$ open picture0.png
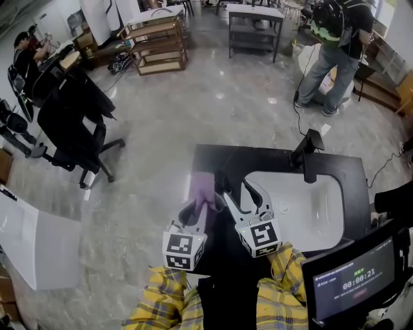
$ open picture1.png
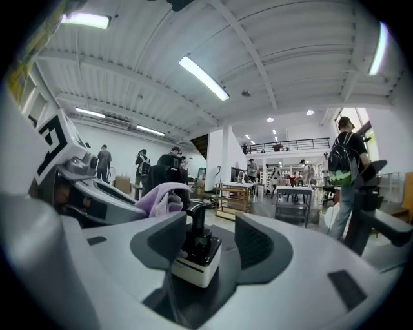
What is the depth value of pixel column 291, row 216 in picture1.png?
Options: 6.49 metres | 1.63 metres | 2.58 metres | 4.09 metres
1.63 metres
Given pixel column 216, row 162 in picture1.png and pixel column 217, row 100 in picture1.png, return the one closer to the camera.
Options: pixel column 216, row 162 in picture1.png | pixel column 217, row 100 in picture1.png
pixel column 217, row 100 in picture1.png
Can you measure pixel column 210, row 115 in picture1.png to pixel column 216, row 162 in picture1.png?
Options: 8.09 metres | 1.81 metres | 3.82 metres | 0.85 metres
1.81 metres
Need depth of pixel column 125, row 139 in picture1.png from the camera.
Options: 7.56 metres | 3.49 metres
3.49 metres
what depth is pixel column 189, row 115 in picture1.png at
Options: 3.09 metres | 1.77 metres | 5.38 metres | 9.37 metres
3.09 metres
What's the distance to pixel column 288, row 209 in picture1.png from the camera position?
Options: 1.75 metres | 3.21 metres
1.75 metres
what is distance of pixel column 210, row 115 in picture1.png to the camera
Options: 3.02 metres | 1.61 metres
3.02 metres
